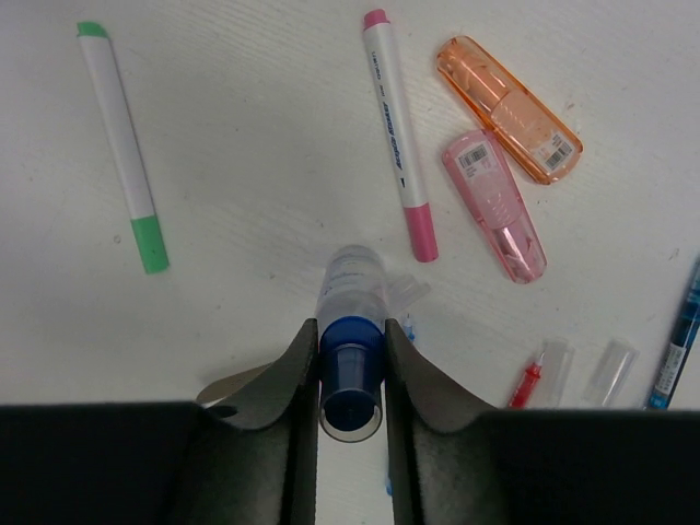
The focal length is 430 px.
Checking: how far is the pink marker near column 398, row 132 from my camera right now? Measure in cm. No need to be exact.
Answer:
21
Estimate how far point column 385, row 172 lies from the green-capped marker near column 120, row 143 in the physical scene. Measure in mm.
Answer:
134
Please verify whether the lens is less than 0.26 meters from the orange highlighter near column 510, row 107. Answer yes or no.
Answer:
Yes.
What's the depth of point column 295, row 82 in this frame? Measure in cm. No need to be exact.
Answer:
21
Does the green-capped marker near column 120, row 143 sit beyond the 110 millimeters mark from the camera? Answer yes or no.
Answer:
Yes.
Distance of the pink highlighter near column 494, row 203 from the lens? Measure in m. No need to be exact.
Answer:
0.21
